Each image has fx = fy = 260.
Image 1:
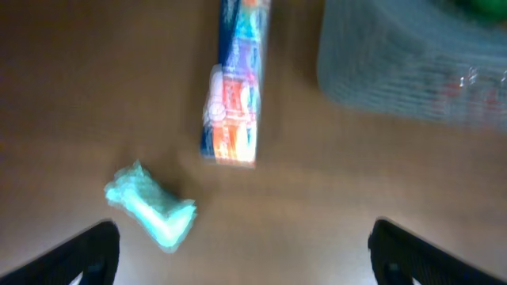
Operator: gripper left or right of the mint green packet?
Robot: right
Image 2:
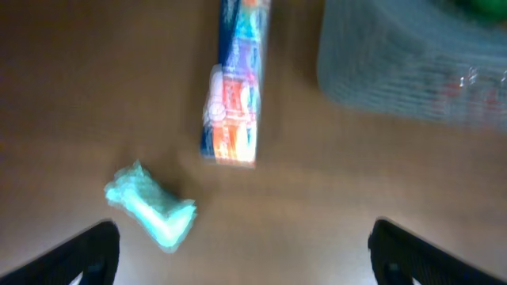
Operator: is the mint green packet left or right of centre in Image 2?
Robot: left
